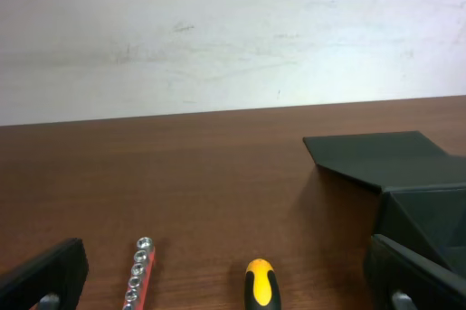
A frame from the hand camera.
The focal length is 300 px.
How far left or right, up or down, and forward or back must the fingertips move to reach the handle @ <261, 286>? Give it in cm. Right by 2.8 cm, down by 13.0 cm and forward by 9.1 cm
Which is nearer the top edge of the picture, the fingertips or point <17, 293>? The fingertips
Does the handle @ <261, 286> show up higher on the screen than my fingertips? No
